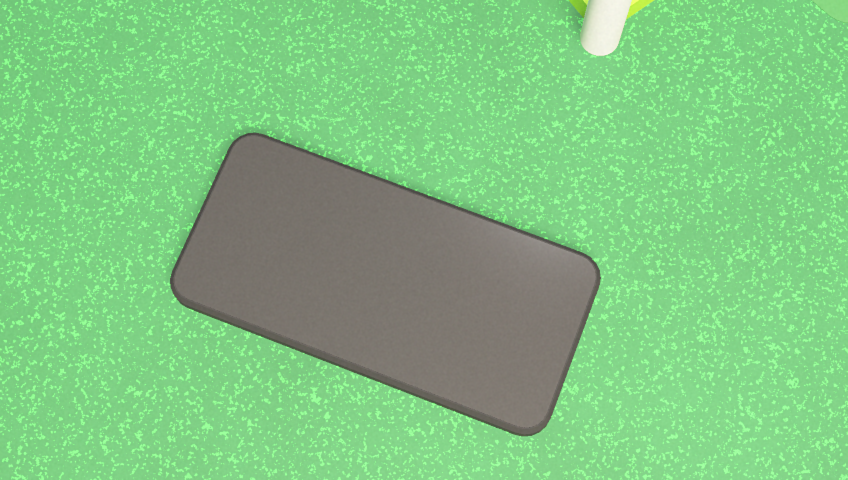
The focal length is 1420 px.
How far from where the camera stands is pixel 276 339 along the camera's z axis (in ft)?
1.643

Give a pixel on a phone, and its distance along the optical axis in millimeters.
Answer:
(387,283), 505 millimeters

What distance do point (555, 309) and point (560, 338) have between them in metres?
0.011

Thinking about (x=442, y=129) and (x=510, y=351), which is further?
(x=442, y=129)

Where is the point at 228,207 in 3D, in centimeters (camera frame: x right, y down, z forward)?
(-7.0, -1.2, 51.3)

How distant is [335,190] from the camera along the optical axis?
1.690 feet

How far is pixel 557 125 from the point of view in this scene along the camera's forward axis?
0.531m

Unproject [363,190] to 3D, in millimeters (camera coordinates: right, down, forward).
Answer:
(-22, -18, 515)

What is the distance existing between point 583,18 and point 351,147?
0.336 ft

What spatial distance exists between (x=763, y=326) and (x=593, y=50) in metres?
0.121

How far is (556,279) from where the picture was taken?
50.5 cm

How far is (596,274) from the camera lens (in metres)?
0.506

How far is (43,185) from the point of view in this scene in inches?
20.65

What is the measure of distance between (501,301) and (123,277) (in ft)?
0.448

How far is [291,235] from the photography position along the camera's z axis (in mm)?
510

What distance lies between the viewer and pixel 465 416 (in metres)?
0.500
